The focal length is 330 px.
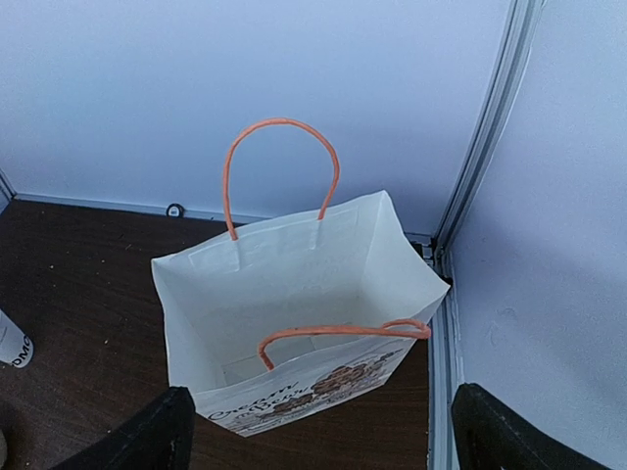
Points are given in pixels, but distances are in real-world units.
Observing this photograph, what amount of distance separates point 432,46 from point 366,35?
8.8 centimetres

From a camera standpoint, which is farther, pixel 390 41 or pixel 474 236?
pixel 474 236

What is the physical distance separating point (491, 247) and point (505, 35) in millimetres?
298

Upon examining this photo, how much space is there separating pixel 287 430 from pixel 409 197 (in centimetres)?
42.5

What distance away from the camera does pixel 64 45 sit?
40.1 centimetres

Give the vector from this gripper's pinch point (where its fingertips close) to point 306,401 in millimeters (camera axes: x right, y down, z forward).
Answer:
(-15, 127, 233)

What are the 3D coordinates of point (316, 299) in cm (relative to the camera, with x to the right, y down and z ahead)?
(-0.2, 7.5, 37.0)

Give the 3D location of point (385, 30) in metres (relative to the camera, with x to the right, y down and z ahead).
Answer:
(0.087, -0.261, 0.371)

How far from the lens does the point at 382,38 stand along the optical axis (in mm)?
379

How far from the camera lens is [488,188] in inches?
18.16

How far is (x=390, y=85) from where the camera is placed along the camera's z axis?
0.429 metres

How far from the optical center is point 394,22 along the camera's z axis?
1.183ft

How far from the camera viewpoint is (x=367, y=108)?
46.0 centimetres

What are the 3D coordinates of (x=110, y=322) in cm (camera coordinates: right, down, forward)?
(-35.5, 15.3, 47.6)

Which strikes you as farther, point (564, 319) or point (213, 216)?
point (213, 216)

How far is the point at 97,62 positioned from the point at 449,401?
0.777m

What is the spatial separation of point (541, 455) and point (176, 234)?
65.0 cm

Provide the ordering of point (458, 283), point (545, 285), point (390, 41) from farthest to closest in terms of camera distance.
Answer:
point (458, 283) > point (390, 41) > point (545, 285)

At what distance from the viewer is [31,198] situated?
689 mm

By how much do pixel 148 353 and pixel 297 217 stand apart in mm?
360

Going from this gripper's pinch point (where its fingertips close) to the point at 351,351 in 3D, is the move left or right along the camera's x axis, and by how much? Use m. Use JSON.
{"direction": "right", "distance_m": 0.023}

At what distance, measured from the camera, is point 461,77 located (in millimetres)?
399

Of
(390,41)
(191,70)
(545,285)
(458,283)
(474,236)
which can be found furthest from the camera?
(458,283)

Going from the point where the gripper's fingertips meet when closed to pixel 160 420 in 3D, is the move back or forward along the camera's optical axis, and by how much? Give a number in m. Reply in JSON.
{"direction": "back", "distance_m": 0.018}

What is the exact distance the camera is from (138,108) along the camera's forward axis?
49.5cm

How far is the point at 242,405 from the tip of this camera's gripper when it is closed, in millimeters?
190

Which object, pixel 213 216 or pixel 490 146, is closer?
pixel 490 146
